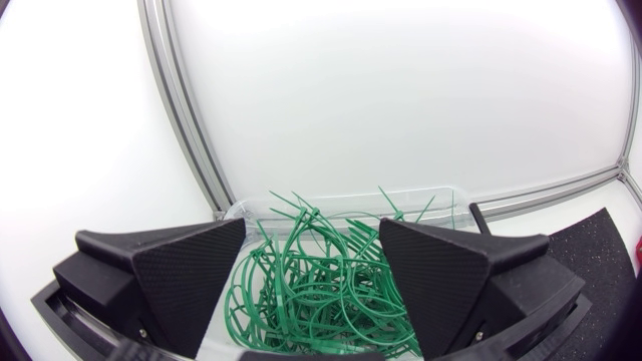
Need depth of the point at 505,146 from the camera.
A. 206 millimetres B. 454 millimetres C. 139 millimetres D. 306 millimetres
D
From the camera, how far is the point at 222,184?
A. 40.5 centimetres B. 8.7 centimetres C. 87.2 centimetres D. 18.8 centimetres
A
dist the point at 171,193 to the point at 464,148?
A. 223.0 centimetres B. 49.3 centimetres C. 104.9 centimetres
B
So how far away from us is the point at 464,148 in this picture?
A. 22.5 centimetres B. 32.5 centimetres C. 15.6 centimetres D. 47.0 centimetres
B
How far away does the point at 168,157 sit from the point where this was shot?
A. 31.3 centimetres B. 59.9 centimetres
A
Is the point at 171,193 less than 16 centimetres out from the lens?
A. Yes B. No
B
